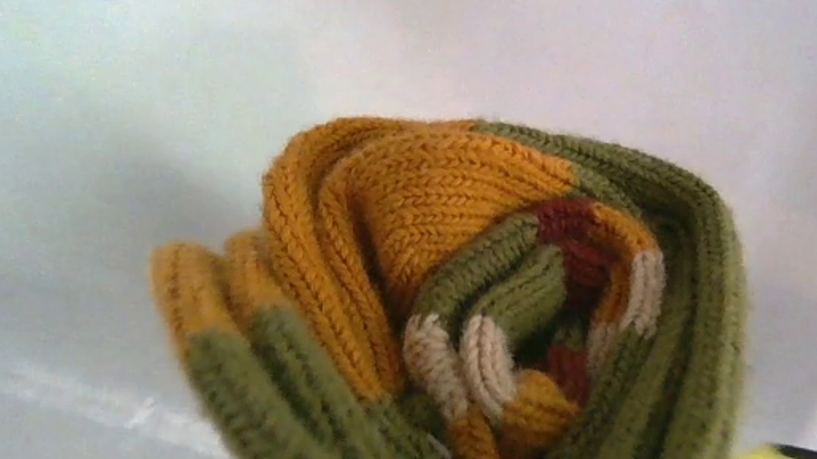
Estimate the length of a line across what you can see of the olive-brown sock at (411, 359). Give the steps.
Physical size: about 5.6 cm
Edges: (180, 359), (743, 359)
Apparent size = 743 - 180 = 563 px
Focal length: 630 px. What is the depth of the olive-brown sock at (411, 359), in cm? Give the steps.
Depth = focal length * physical size / apparent size = 630 * 5.6 / 563 = 6.3 cm
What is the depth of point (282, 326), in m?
0.06
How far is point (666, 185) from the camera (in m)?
0.08
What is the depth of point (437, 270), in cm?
7.4
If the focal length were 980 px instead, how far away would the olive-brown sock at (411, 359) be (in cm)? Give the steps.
Depth = focal length * physical size / apparent size = 980 * 5.6 / 563 = 9.7 cm
